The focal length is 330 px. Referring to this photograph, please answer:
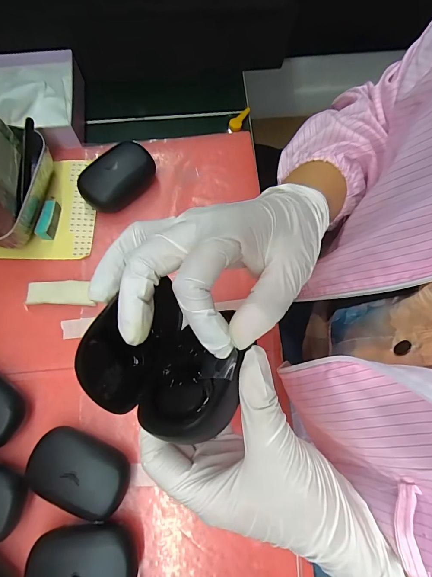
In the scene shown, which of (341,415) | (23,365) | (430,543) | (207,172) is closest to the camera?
(430,543)

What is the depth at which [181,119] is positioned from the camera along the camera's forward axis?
0.423 m

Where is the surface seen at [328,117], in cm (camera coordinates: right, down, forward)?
(9.4, -14.3, 28.0)

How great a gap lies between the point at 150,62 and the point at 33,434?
0.431 meters

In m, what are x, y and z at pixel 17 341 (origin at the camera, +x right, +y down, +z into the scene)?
(-0.204, 0.055, 0.327)

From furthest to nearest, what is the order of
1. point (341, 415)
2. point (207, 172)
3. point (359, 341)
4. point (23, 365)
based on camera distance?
point (207, 172) → point (23, 365) → point (359, 341) → point (341, 415)

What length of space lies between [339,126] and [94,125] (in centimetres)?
30.1

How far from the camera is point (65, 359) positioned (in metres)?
0.321

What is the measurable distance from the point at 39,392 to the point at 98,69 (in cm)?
38.8

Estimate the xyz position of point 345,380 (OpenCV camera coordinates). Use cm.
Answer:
(7.9, 5.6, 20.1)

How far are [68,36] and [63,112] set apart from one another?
77 millimetres

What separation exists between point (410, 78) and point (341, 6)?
2.137 ft

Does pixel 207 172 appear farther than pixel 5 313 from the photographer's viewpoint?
Yes

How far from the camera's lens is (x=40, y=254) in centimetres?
35.0

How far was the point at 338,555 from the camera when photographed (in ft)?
0.549

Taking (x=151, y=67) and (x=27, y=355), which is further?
(x=151, y=67)

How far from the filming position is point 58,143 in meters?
0.381

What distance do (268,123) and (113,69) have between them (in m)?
0.337

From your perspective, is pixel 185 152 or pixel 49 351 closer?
pixel 49 351

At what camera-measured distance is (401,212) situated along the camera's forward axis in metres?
0.228

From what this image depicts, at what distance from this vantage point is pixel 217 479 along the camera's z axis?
0.553ft

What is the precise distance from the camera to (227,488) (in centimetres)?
16.6

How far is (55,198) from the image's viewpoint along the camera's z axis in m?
0.370
